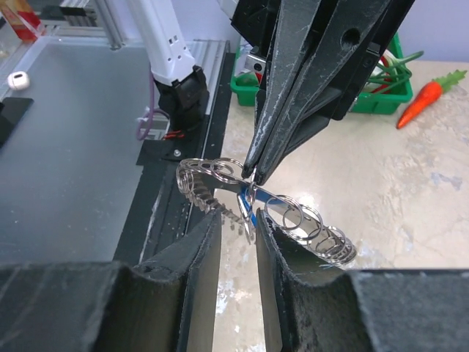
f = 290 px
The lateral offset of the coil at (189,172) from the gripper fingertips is 0.03 m left.
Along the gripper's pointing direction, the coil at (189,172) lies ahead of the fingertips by 0.05 m.
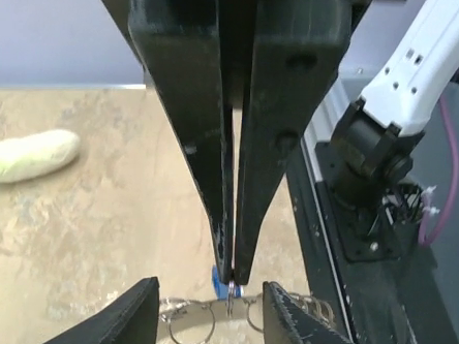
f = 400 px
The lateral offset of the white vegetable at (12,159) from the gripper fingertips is 0.26 m left.
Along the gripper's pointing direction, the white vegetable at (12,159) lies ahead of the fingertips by 0.31 m.
